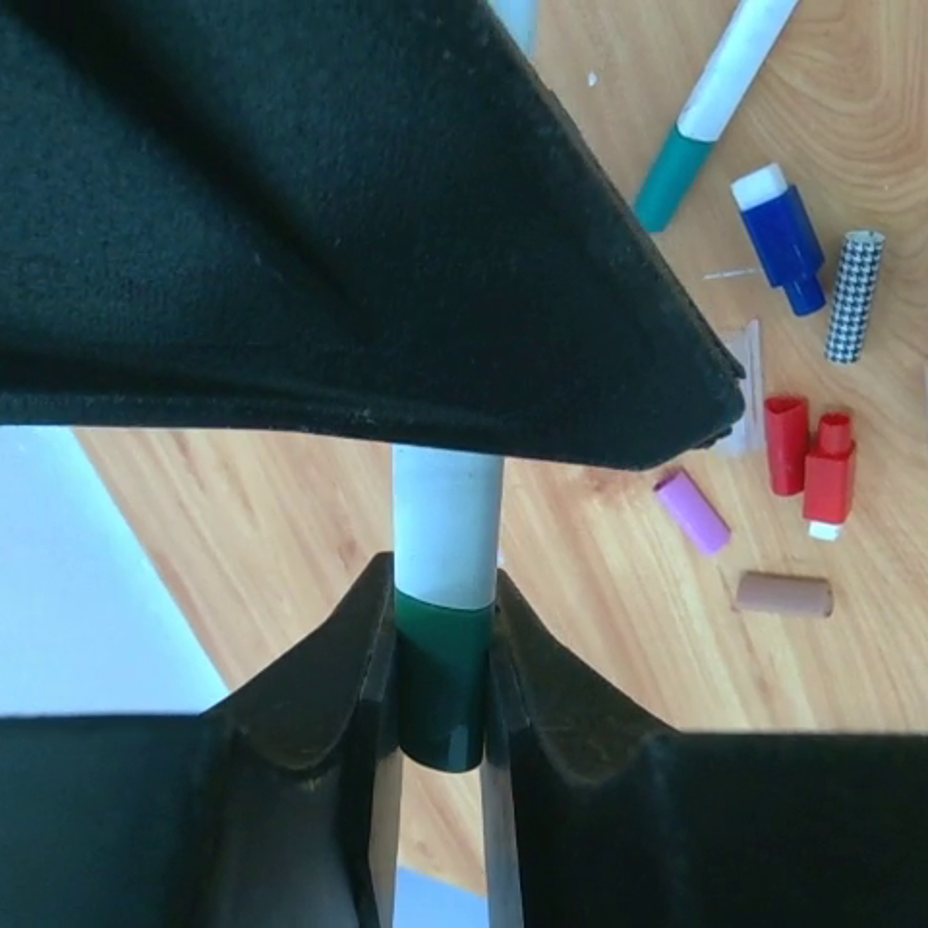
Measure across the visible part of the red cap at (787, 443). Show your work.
Actual span ≈ 3.1 cm
Edge pixels: (784, 394), (791, 493)
Apparent span = √((791 − 784)² + (493 − 394)²) = 99 px
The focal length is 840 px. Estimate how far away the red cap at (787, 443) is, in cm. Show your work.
Distance from the camera = focal length × actual span ÷ apparent span = 840 × 3.1 ÷ 99 = 26.3 cm
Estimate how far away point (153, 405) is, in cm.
7.3
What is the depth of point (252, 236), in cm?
6.7
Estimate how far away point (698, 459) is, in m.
0.287
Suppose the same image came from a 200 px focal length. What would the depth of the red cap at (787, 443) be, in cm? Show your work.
Distance from the camera = focal length × actual span ÷ apparent span = 200 × 3.1 ÷ 99 = 6.3 cm
